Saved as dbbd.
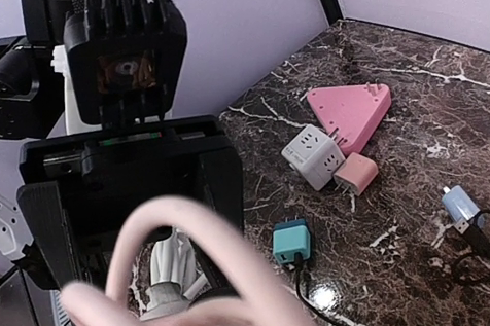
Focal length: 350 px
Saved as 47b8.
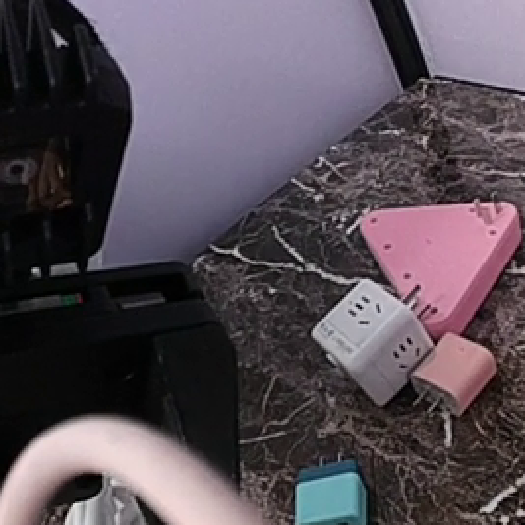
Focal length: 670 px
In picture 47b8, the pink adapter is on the right.
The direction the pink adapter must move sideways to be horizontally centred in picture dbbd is left.
